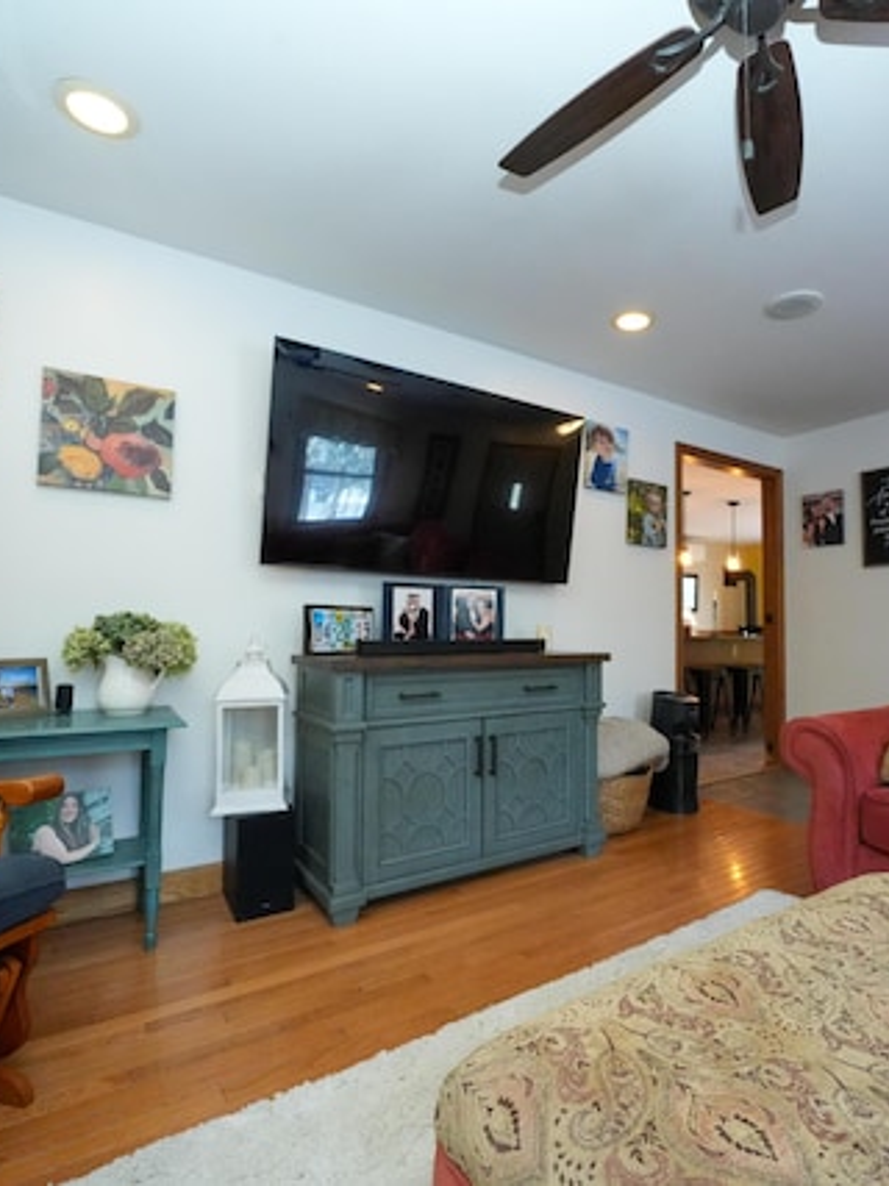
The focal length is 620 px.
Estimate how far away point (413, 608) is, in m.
2.79
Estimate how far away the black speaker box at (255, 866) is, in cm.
215.4
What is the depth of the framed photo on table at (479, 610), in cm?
299.4
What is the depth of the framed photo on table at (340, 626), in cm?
260.9
